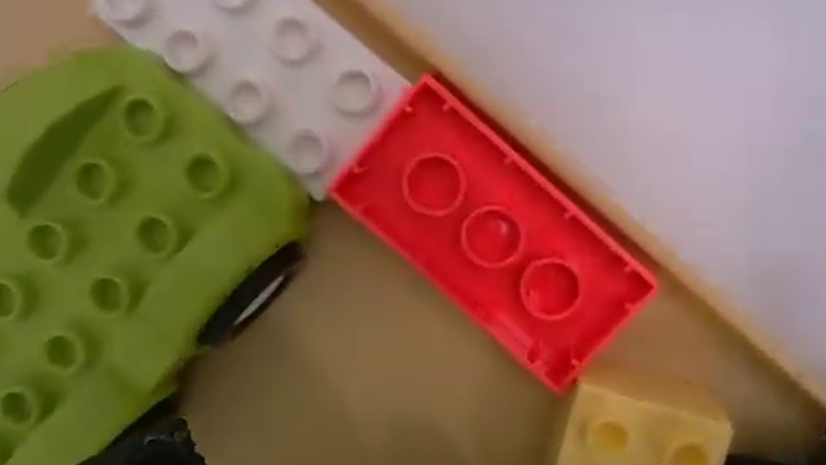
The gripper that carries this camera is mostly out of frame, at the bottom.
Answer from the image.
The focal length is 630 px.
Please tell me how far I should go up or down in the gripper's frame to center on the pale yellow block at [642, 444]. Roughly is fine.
Down: 2 centimetres
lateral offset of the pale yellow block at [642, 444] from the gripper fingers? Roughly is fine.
Right: 3 centimetres
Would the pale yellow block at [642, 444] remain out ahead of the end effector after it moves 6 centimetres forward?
No
